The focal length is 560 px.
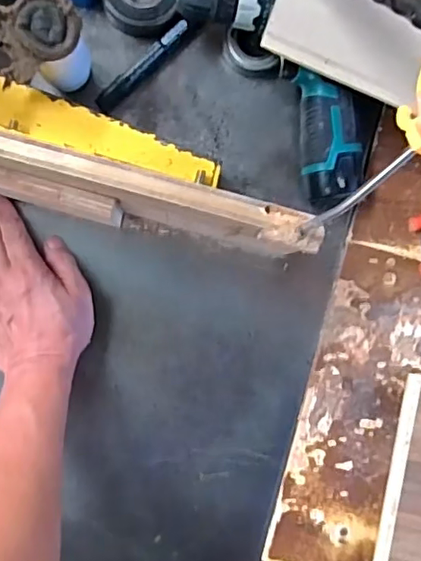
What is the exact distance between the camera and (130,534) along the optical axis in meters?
0.523

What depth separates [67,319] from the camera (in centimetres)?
47.2

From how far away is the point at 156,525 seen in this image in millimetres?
523

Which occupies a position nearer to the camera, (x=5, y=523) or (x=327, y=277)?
(x=5, y=523)

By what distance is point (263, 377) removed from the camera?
0.529 meters

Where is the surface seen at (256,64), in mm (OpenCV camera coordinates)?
(42, -201, 529)

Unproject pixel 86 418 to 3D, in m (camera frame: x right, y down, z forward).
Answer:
(-0.116, 0.128, 0.515)

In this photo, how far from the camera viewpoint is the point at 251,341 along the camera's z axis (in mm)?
527

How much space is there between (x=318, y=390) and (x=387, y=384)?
6.5 cm

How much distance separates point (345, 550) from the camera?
1.768 feet

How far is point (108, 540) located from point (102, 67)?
442 millimetres

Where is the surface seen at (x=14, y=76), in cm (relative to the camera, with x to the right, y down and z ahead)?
(-15.7, -16.3, 44.2)

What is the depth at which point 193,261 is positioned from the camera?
52.2 centimetres

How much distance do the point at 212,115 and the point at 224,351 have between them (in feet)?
0.725

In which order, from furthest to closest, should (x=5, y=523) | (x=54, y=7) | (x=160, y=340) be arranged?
(x=160, y=340) → (x=54, y=7) → (x=5, y=523)

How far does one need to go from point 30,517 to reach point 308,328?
297 millimetres

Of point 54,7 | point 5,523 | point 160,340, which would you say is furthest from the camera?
point 160,340

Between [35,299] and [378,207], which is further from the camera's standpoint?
[378,207]

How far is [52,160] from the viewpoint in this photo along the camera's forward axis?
1.256 ft

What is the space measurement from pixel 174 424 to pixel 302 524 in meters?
0.155

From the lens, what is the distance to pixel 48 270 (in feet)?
1.582

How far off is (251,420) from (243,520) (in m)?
0.094

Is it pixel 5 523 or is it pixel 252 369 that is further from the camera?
pixel 252 369
